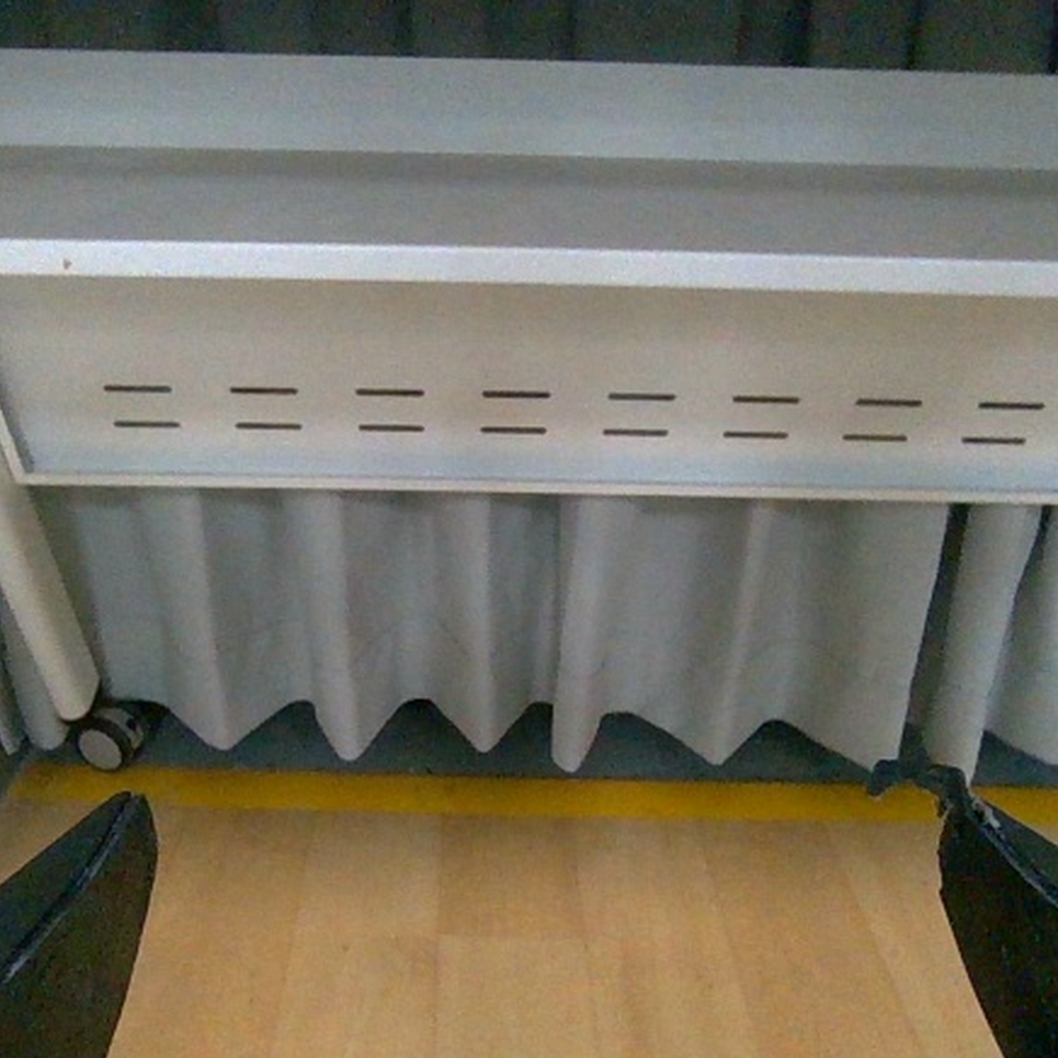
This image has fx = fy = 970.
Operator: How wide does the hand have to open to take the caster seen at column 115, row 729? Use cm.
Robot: 7.2
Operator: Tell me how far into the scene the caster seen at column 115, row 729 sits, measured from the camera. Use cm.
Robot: 88.8
